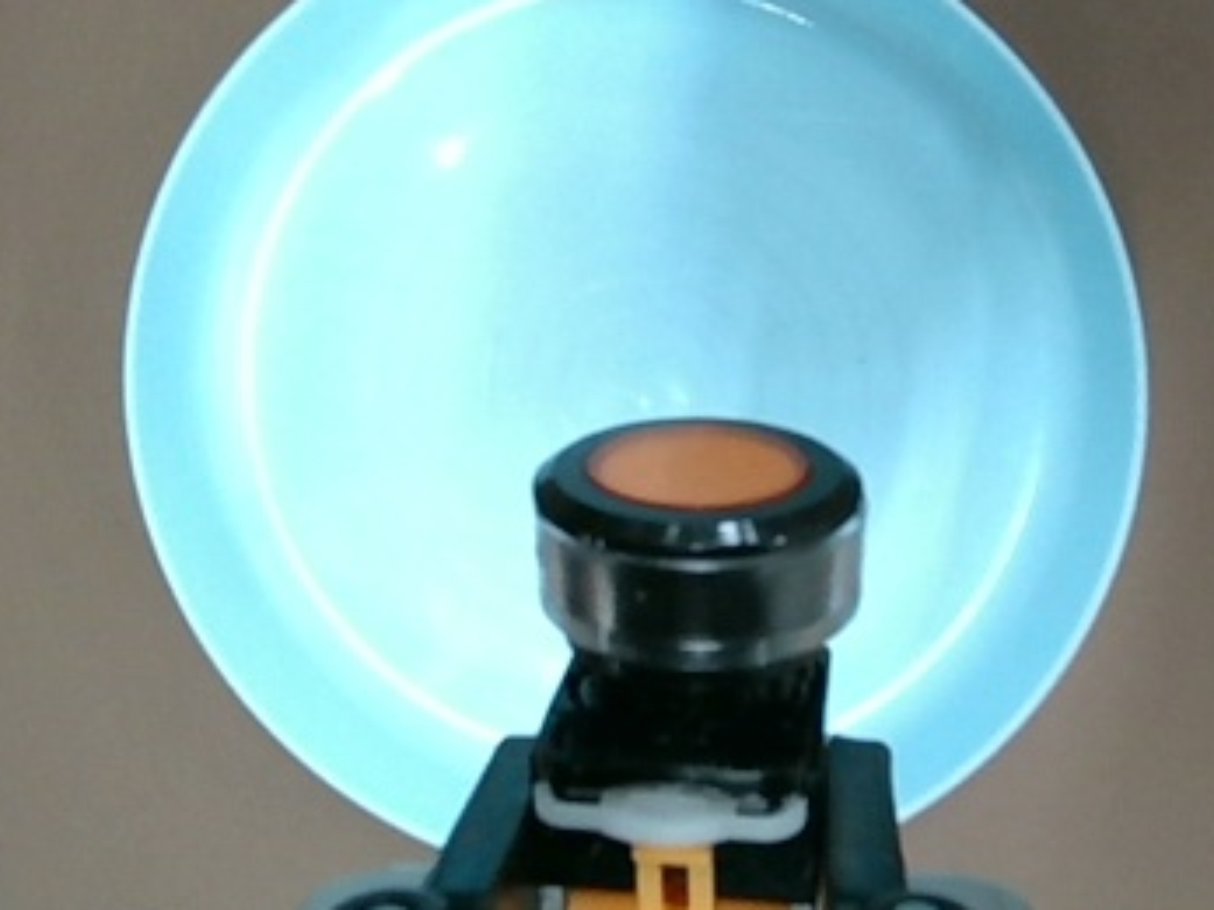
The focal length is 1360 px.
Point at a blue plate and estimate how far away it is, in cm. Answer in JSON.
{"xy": [607, 152], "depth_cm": 25.3}
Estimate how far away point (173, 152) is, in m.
0.26
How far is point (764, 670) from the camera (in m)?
0.13
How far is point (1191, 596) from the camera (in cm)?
26.8
